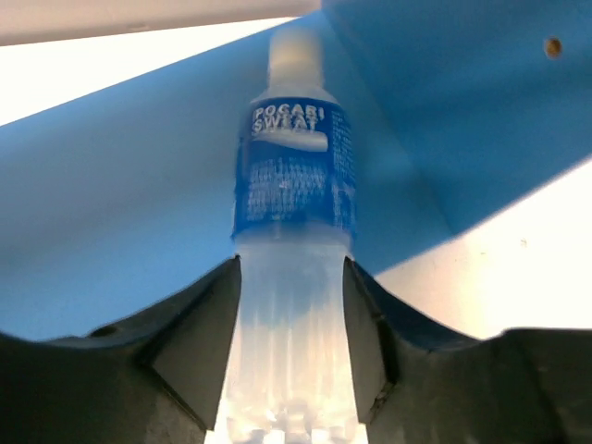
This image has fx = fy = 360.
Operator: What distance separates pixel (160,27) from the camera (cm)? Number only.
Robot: 26.9
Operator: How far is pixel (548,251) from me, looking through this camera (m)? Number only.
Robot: 0.230
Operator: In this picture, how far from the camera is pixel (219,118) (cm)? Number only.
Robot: 24.6
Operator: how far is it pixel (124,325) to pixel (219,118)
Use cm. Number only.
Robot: 19.1
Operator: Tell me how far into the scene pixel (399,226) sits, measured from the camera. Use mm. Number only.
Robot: 225
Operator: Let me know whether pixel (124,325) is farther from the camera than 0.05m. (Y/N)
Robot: Y
